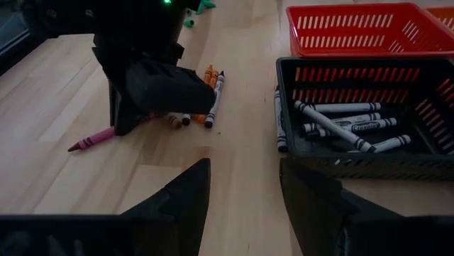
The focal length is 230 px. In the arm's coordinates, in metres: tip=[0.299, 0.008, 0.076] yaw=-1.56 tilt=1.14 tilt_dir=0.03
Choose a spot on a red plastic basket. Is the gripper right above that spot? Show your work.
Red plastic basket: at (443, 13)
Spot straight below the gripper: (247, 235)
Gap right in the picture ≈ 0.242 m
Gap up in the picture ≈ 0.220 m
Picture right, in the arm's axes = (cos(yaw), sin(yaw)) = (cos(-1.56), sin(-1.56)) = (0.011, -1.000)
Picture up, in the arm's axes = (-sin(yaw), cos(yaw)) = (1.000, 0.011)
Move = gap right × picture right + gap up × picture up = 0.242 × (0.011, -1.000) + 0.220 × (1.000, 0.011) = (0.223, -0.240) m
Target = tip + move = (0.299, 0.008) + (0.223, -0.240) = (0.522, -0.232) m
Length of the move = √(0.223² + (-0.240)²) = 0.328 m
Lined up (within 0.02 m)? 0.328 ≥ 0.02, so no
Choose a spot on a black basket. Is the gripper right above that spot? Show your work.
Black basket: at (407, 84)
Spot straight below the gripper: (247, 235)
Gap right in the picture ≈ 0.164 m
Gap up in the picture ≈ 0.125 m
Picture right, in the arm's axes = (cos(yaw), sin(yaw)) = (cos(-1.56), sin(-1.56)) = (0.011, -1.000)
Picture up, in the arm's axes = (-sin(yaw), cos(yaw)) = (1.000, 0.011)
Move = gap right × picture right + gap up × picture up = 0.164 × (0.011, -1.000) + 0.125 × (1.000, 0.011) = (0.127, -0.163) m
Target = tip + move = (0.299, 0.008) + (0.127, -0.163) = (0.426, -0.155) m
Length of the move = √(0.127² + (-0.163)²) = 0.207 m
Lined up (within 0.02 m)? 0.207 ≥ 0.02, so no
